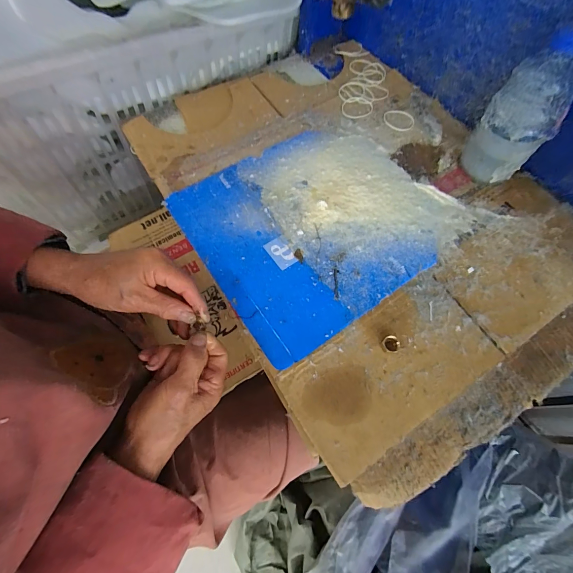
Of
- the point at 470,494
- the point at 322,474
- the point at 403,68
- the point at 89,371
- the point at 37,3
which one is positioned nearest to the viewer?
the point at 89,371

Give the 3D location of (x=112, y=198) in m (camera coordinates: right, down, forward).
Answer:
(-0.393, -0.199, 0.677)

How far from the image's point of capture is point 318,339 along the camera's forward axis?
0.35 m

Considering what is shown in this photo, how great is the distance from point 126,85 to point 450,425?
687mm

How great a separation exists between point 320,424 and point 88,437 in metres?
0.22

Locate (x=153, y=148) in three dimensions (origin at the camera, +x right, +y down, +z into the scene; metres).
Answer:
(-0.211, -0.219, 0.476)

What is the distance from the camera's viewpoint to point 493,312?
1.214 ft

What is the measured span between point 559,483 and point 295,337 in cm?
49.4

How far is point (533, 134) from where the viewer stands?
0.38 meters

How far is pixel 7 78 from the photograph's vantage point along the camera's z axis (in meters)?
0.40

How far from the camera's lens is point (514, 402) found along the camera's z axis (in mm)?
341

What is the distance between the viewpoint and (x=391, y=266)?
390 millimetres

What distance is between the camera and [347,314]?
1.197ft

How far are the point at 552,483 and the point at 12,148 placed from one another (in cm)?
99.7

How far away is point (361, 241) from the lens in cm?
40.6

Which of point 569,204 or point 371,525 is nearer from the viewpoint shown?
point 569,204

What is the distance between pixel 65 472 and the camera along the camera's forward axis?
241 millimetres

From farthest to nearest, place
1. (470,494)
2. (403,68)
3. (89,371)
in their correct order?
(403,68) > (470,494) > (89,371)

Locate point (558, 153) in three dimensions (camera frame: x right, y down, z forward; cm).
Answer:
(38.5, -18.8, 42.3)

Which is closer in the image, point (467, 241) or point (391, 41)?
point (467, 241)

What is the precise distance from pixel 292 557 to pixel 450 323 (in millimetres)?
655

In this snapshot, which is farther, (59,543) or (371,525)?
(371,525)

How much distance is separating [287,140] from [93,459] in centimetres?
47.7
